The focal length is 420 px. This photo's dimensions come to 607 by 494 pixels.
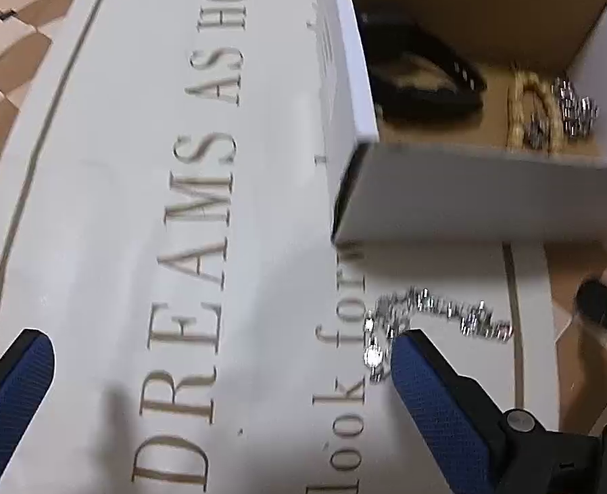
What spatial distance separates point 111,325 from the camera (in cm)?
14.8

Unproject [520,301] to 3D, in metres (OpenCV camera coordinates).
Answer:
(0.098, 0.025, 0.166)

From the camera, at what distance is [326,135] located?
17.9 centimetres

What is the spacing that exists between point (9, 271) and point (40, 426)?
71 millimetres

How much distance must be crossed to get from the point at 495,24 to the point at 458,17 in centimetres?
2.4

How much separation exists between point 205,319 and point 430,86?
161 mm

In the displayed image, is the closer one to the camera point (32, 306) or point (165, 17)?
point (32, 306)

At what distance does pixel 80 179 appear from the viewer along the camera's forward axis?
6.68 inches

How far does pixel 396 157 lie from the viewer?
0.108 metres

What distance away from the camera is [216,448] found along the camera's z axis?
136mm

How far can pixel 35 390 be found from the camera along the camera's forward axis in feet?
0.290

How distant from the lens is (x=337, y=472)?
137 millimetres

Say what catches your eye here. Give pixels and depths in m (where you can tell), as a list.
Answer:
- silver chain [426,302]
- box [487,186]: 0.122 m

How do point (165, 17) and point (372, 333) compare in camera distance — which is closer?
point (372, 333)

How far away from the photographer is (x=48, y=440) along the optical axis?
128mm

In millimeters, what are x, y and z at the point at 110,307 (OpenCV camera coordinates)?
(-75, 25, 151)

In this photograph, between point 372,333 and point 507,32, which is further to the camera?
point 507,32
